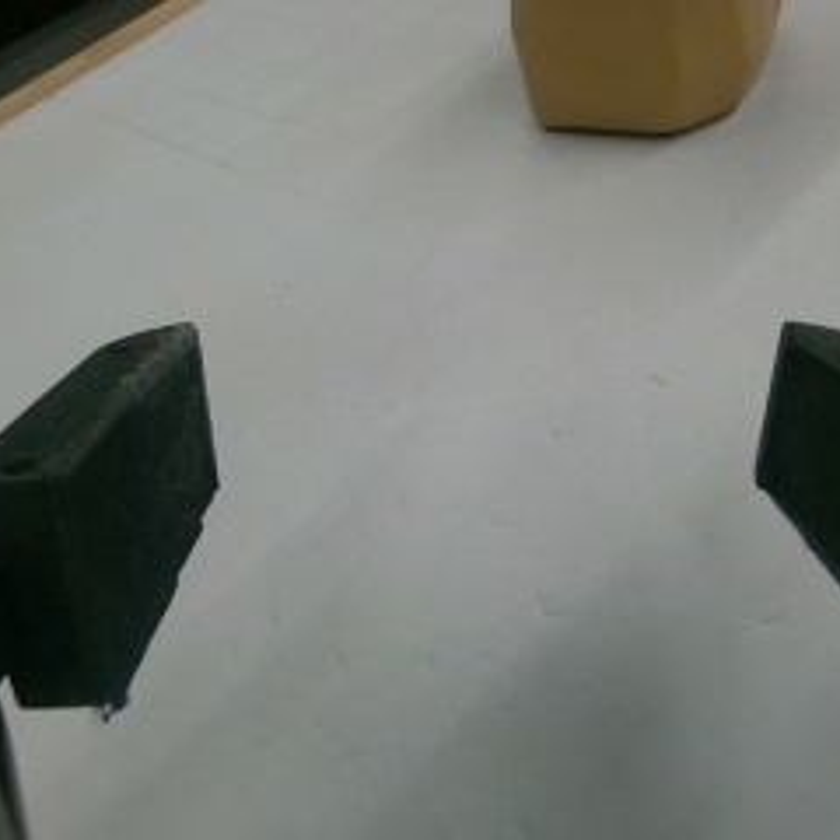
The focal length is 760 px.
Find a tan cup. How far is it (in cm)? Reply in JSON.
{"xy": [635, 64], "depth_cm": 20.1}
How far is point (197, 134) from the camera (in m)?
0.29
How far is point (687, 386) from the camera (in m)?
0.16
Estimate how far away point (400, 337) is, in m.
0.19
